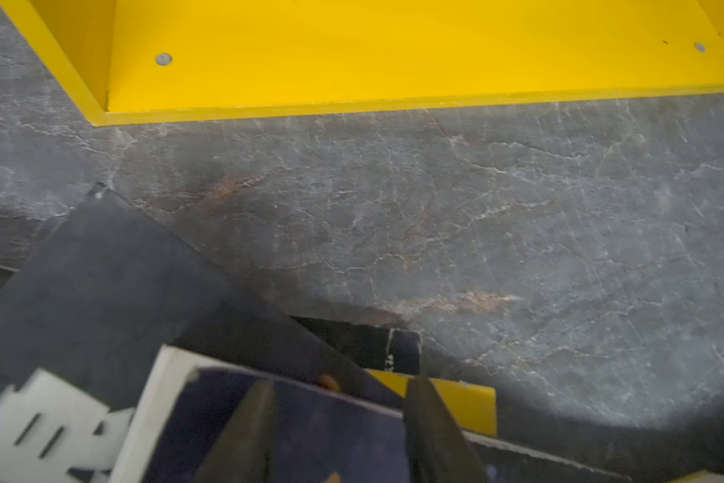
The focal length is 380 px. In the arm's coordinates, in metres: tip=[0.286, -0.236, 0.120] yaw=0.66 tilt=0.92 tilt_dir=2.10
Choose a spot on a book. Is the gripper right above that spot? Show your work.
Book: pixel (340, 464)
Going straight down, the gripper lands at: (318, 401)
Error right in the image ≈ 0.008 m
Error up in the image ≈ -0.016 m
Image right, in the arm's axes = (cos(yaw), sin(yaw)) = (cos(0.66), sin(0.66)) = (0.790, 0.613)
Image up, in the arm's axes = (-sin(yaw), cos(yaw)) = (-0.613, 0.790)
Move = error right × image right + error up × image up = 0.008 × (0.790, 0.613) + (-0.016) × (-0.613, 0.790) = (0.016, -0.008) m
Target = tip + move = (0.286, -0.236) + (0.016, -0.008) = (0.302, -0.244) m
Length of the move = √(0.016² + (-0.008)²) = 0.018 m
Lined up (within 0.02 m)? 0.018 < 0.02, so yes
